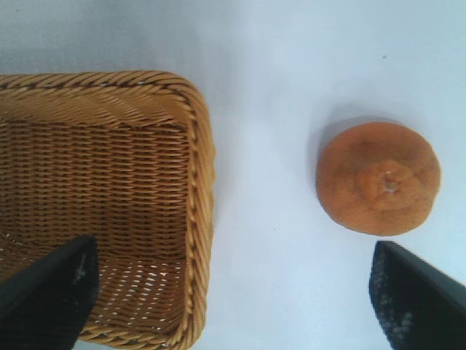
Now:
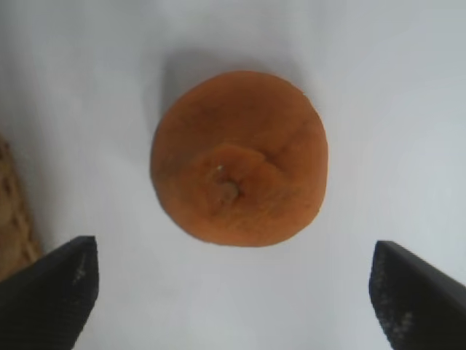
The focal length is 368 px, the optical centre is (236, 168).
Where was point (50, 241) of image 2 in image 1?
[217, 214]
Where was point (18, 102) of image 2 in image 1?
[229, 120]
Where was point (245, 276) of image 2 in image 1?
[349, 264]
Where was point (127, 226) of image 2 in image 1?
[275, 213]
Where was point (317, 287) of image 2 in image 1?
hidden
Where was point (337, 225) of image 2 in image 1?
[423, 237]
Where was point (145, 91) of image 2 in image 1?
[314, 128]
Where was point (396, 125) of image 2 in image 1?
out of view
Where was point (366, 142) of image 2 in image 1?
[453, 184]
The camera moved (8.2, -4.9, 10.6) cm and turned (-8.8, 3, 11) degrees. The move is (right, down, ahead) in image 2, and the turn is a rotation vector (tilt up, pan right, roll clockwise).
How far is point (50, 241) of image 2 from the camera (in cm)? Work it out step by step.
Same point in image 1: (217, 214)
Lens distortion: small
Corrected for the turn = (217, 214) rotated by (8.8, -3, -11) degrees = (202, 162)
Shift in x = 202 - 50 = 152 px
Pixels from centre = 202 - 236 = -34 px
Depth = (focal length × move right - pixels from centre × move ahead) / shift = (368 × 8.2 - (-34) × 10.6) / 152 = (3017.6 - (-360.4)) / 152 = 3378 / 152 = 22.2 cm
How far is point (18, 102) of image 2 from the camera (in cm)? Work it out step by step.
Same point in image 1: (229, 120)
Lens distortion: small
Corrected for the turn = (229, 120) rotated by (8.8, -3, -11) degrees = (194, 65)
Shift in x = 194 - 18 = 176 px
Pixels from centre = 194 - 236 = -42 px
Depth = (focal length × move right - pixels from centre × move ahead) / shift = (368 × 8.2 - (-42) × 10.6) / 176 = (3017.6 - (-445.2)) / 176 = 3462.8 / 176 = 19.7 cm
